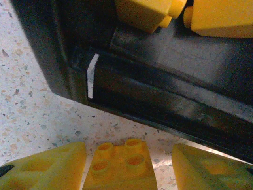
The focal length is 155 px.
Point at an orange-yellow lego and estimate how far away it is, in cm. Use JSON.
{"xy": [120, 166], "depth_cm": 7.1}
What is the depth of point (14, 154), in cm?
9.6
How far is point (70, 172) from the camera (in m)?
0.071
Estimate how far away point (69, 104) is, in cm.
9.0
